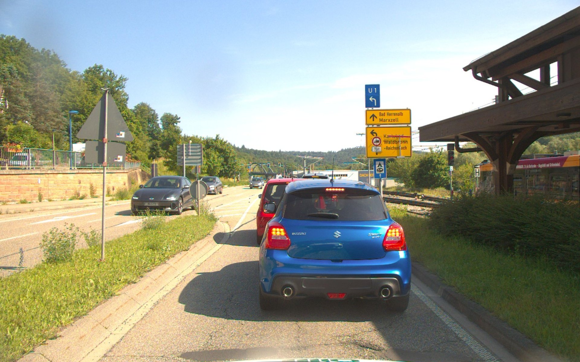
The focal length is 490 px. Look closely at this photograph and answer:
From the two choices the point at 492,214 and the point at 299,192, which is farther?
the point at 492,214

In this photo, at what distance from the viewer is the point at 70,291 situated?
5.59 metres

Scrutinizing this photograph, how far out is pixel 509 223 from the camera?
8.76 m

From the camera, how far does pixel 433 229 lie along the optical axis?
1190cm

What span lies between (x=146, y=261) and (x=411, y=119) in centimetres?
1401

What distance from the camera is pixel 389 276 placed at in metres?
5.13

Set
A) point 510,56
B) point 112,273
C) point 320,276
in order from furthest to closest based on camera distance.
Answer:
point 510,56 → point 112,273 → point 320,276

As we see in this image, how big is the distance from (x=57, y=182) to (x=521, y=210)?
960 inches

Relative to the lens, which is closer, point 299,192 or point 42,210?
point 299,192

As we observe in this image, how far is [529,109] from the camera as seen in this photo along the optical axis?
912 centimetres

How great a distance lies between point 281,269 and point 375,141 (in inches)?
575

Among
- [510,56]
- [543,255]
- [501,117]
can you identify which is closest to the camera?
[543,255]

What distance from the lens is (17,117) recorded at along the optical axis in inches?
2799

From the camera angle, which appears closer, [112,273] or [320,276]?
[320,276]

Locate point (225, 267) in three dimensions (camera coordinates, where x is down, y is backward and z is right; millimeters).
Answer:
(1447, -8278, -1183)

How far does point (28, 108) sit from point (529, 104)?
7653 cm

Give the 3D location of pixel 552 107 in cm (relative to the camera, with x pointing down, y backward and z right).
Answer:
(-116, -844, 446)

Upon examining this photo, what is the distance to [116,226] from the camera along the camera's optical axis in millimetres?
14809

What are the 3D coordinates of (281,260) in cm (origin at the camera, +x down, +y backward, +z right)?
(84, -523, -15)

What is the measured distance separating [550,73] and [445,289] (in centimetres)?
921

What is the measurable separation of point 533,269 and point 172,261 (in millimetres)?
5547

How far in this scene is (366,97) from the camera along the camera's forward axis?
19.3 metres

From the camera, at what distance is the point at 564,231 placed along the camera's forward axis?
7105mm
